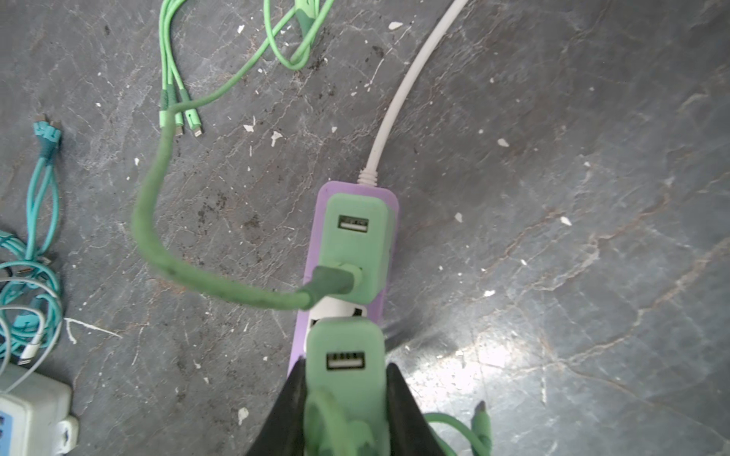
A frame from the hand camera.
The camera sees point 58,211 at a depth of 24.1 centimeters.
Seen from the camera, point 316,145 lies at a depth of 18.7 centimeters.
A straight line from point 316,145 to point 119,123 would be 18.9 centimeters long.
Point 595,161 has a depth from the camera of 14.9 centimeters.
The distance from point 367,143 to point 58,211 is 29.6 centimeters.
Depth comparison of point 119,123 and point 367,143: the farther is point 119,123.
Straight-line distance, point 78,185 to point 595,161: 40.5 centimeters.
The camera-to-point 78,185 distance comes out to 23.8 centimeters.
